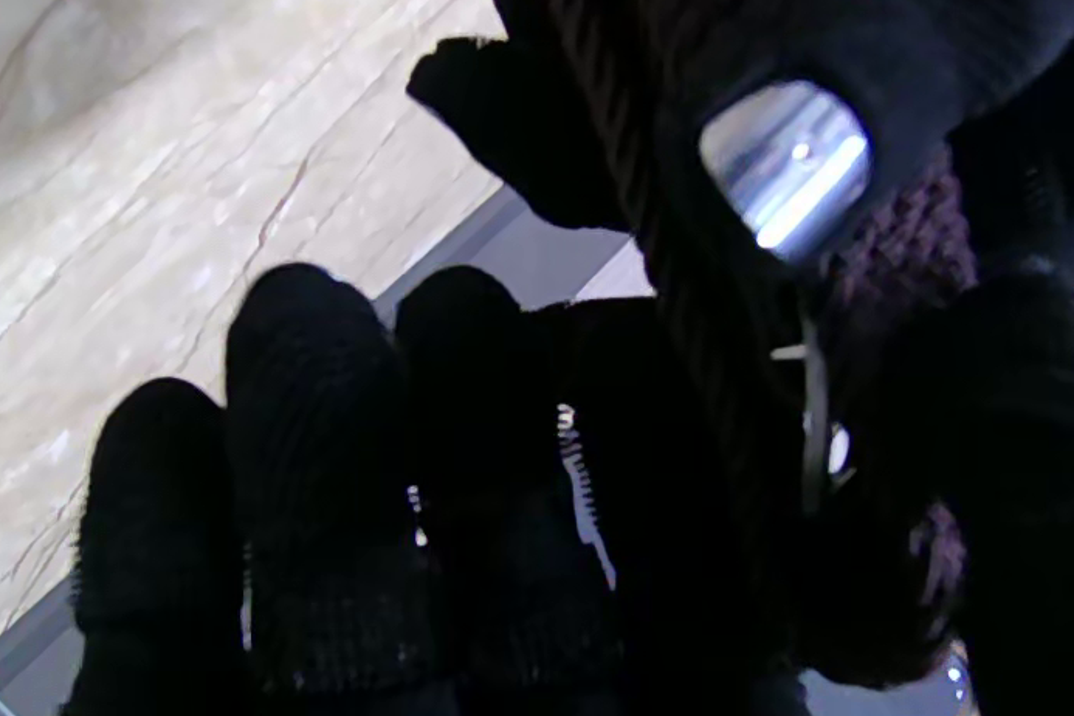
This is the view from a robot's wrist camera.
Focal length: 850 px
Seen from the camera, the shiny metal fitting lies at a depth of 7.7 centimetres.
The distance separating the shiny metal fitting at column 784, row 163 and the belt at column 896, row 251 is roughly 2.0 centimetres.
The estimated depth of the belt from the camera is 8.9 centimetres.
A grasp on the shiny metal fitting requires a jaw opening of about 1.3 centimetres.
